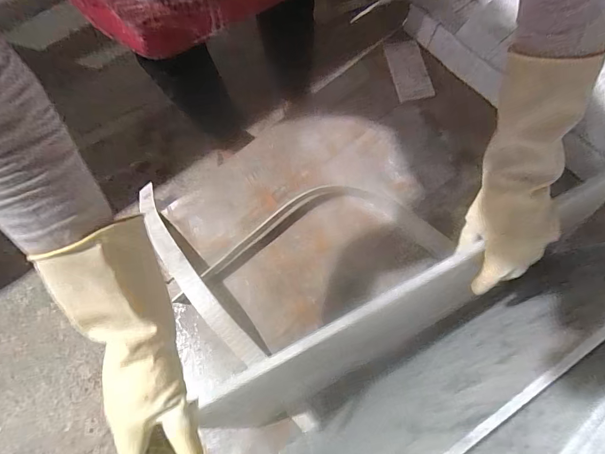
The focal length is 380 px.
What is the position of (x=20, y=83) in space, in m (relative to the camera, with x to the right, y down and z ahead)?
(-0.182, -0.094, 0.264)

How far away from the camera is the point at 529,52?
29.4 cm

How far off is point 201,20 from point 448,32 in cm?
47.3

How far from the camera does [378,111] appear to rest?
0.794 m

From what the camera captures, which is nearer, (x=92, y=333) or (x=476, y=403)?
(x=92, y=333)

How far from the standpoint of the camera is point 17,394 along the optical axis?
2.866 ft

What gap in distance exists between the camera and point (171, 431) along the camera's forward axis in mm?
345

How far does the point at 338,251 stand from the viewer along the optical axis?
706 millimetres

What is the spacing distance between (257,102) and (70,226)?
979 millimetres

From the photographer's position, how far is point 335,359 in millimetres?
676

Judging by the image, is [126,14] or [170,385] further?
[126,14]

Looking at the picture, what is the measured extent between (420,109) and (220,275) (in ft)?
1.727

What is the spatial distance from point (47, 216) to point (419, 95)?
2.354 ft

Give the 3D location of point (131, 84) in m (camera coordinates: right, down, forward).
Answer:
(-0.539, -0.455, 1.262)

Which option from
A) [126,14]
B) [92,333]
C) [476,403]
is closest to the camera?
[92,333]

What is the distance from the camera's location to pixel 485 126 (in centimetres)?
73.5

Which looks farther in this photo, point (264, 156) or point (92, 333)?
point (264, 156)

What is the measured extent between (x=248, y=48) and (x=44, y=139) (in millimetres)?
990

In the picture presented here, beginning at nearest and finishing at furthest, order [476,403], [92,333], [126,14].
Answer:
[92,333]
[476,403]
[126,14]

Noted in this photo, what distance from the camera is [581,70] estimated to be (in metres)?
0.285

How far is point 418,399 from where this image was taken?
469 mm

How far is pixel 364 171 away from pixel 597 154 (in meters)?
0.413

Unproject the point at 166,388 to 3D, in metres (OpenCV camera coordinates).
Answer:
(-0.121, 0.146, 0.352)
